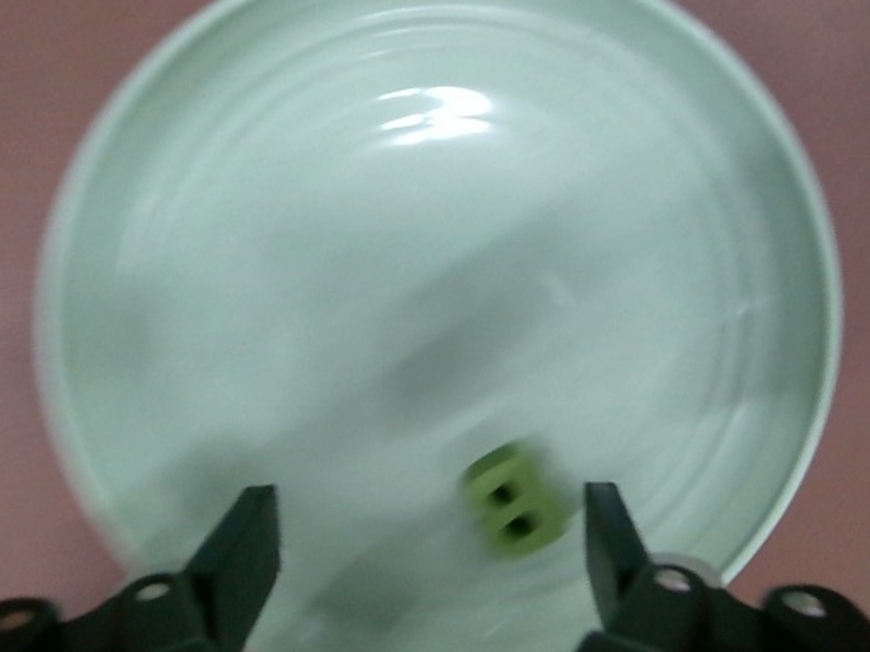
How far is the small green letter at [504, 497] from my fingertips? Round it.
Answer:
3 centimetres
